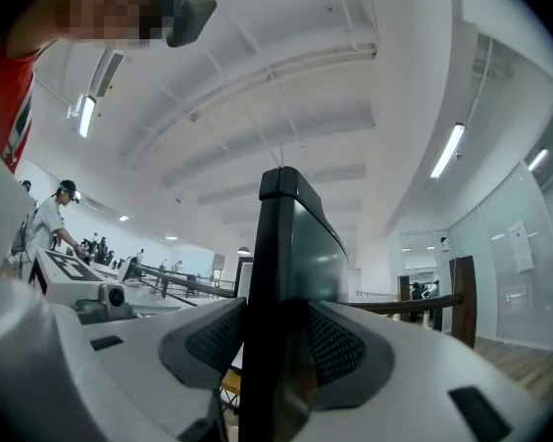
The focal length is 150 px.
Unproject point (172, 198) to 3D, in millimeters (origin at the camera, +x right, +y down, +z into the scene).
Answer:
(-3806, -834, 4724)

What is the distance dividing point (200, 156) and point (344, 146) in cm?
333.9

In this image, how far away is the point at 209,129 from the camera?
2495 mm

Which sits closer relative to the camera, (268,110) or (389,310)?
(389,310)

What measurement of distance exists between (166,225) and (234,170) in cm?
412.0

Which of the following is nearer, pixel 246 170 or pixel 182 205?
pixel 246 170

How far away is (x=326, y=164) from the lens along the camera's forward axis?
335.0 centimetres

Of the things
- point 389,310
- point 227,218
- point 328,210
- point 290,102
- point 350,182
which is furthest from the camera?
point 227,218

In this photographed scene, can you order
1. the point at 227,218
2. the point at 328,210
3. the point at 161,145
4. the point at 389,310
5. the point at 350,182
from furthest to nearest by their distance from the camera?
the point at 227,218 > the point at 328,210 > the point at 350,182 > the point at 161,145 > the point at 389,310

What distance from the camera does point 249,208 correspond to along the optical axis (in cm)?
555.5

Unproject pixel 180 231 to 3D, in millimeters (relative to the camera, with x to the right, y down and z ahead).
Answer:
(-3861, 426, 5366)

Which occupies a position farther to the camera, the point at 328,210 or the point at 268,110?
the point at 328,210

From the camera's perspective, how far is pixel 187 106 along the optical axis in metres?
1.867

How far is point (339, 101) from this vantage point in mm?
1908

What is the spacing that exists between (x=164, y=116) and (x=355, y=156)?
3998 mm

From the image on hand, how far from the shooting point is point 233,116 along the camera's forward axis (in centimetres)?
231.3

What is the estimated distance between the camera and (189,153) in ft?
10.251

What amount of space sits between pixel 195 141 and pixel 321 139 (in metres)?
2.642

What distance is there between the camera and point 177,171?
12.164 feet

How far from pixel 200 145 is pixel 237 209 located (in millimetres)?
3018

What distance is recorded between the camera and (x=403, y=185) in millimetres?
1463

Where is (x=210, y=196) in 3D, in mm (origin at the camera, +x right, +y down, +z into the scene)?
(-2408, -897, 5089)

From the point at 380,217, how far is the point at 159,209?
7094 mm
